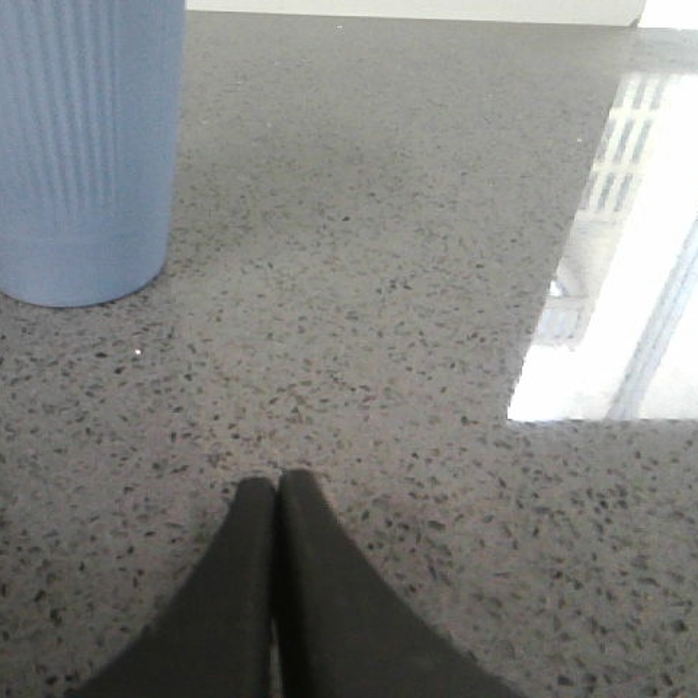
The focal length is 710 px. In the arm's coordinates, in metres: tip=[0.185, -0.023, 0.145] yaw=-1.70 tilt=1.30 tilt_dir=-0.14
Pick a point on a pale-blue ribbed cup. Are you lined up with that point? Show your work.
Pale-blue ribbed cup: pixel (42, 138)
Spot straight below the gripper: (280, 631)
Error right in the picture ≈ -0.058 m
Error up in the picture ≈ 0.093 m
Picture right, in the arm's axes = (cos(yaw), sin(yaw)) = (cos(-1.70), sin(-1.70)) = (-0.129, -0.992)
Picture up, in the arm's axes = (-sin(yaw), cos(yaw)) = (0.992, -0.129)
Move = error right × picture right + error up × picture up = -0.058 × (-0.129, -0.992) + 0.093 × (0.992, -0.129) = (0.100, 0.046) m
Goal = tip + move = (0.185, -0.023) + (0.100, 0.046) = (0.285, 0.023) m
Length of the move = √(0.100² + 0.046²) = 0.110 m
Lined up (within 0.02 m)? 0.110 ≥ 0.02, so no
